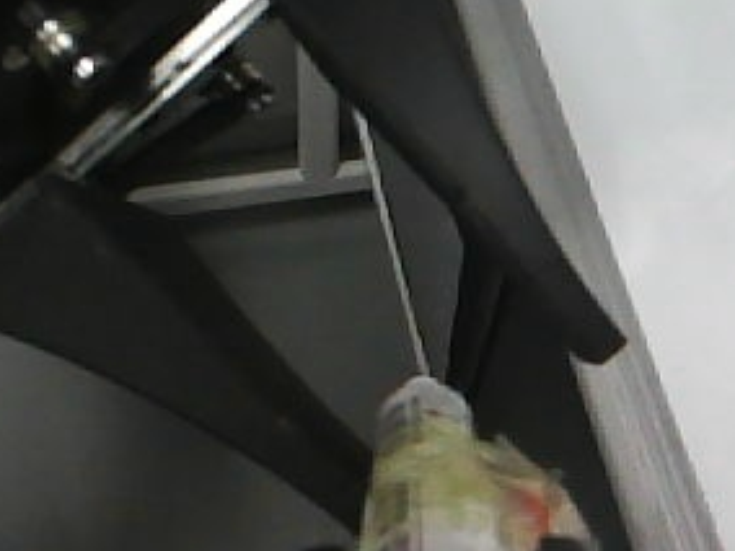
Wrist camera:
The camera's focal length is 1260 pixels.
pixel (355, 306) camera distance: 1283mm
estimated depth of pixel (663, 487): 286mm
line length pixel (322, 161) to pixel (663, 487): 1016mm
pixel (208, 316) distance from viewpoint: 170mm
closest between pixel (715, 404) and pixel (231, 226): pixel (715, 404)
distance from camera to pixel (192, 368): 167mm
